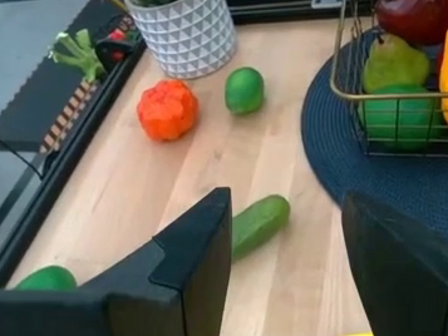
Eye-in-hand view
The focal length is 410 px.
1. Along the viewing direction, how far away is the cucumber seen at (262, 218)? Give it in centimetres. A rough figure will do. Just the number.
39
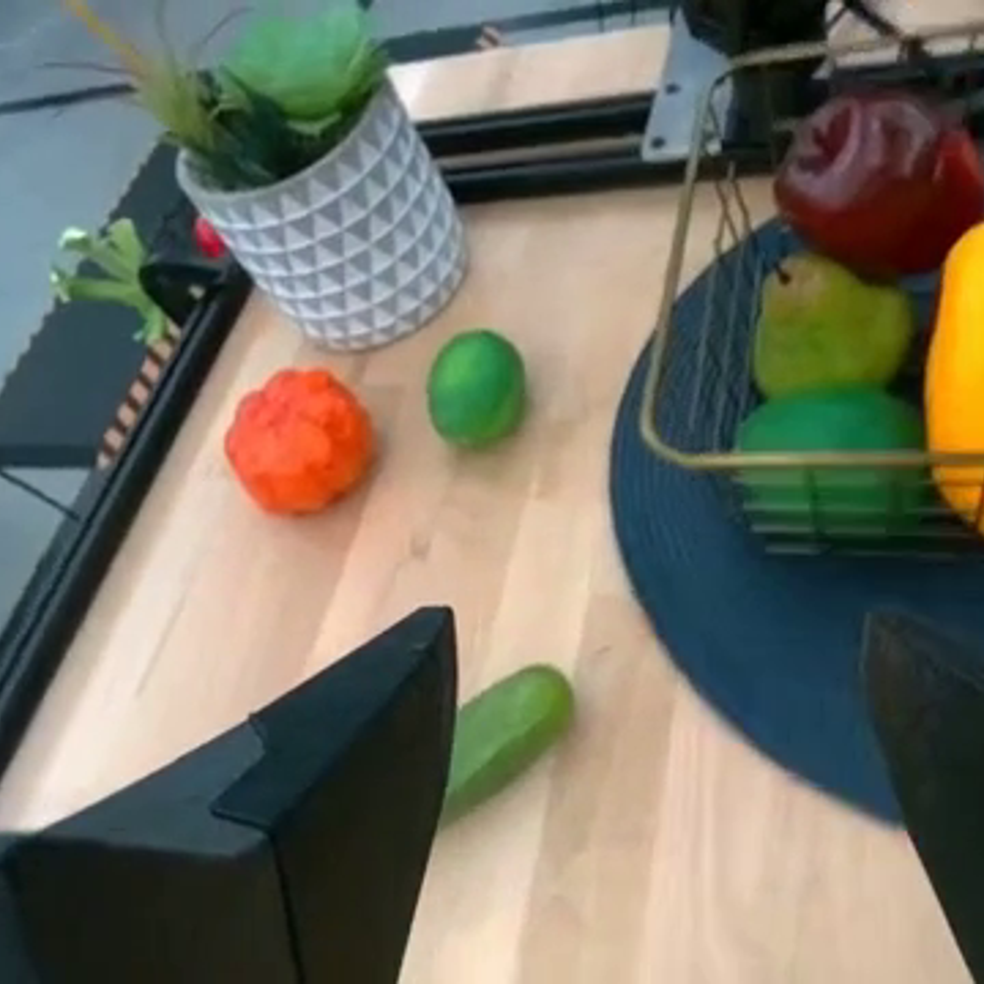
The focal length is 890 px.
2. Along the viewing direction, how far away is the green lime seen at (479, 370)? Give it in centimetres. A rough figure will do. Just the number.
45
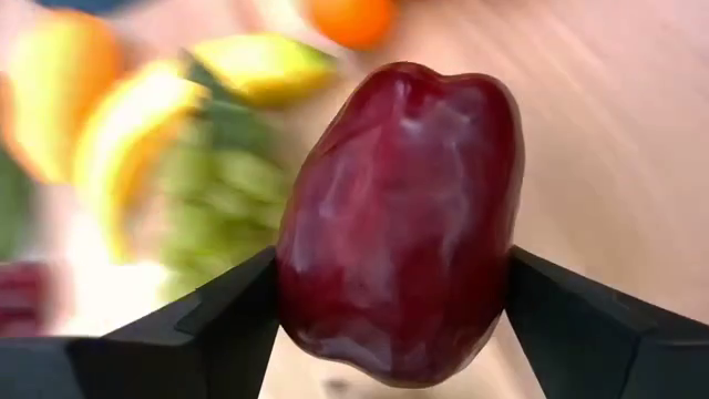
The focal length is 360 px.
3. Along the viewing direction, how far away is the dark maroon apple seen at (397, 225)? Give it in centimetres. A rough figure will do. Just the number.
7
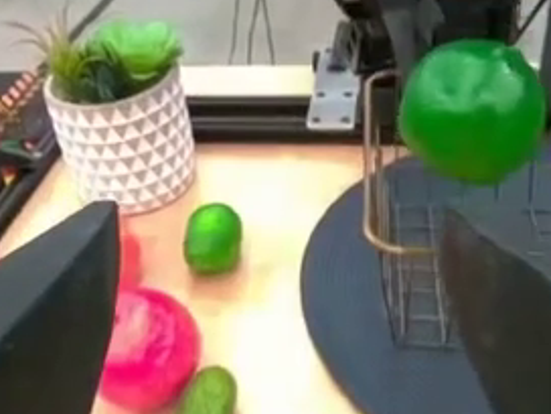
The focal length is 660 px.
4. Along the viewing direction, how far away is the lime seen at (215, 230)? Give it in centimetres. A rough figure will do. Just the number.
54
